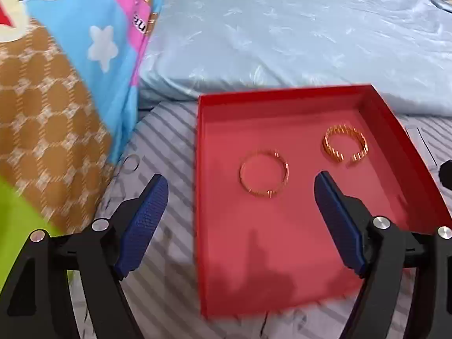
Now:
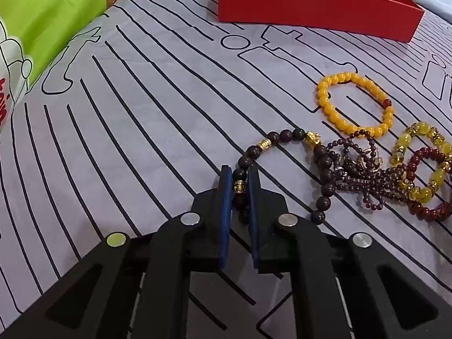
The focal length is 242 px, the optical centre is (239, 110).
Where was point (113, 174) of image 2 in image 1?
out of view
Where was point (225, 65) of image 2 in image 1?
out of view
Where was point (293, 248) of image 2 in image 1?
on the gripper
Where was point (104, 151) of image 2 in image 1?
out of view
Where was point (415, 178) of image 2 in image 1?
out of view
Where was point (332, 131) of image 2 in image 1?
out of view
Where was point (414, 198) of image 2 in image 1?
out of view
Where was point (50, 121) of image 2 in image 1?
out of view
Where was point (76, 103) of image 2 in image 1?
out of view
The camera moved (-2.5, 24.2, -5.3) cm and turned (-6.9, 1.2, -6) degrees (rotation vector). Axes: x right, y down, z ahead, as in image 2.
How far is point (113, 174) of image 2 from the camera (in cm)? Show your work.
In image 1: out of view, so can't triangulate
Depth ≈ 12.1 cm
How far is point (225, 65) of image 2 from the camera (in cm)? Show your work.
In image 1: out of view, so can't triangulate
Depth ≈ 18.4 cm
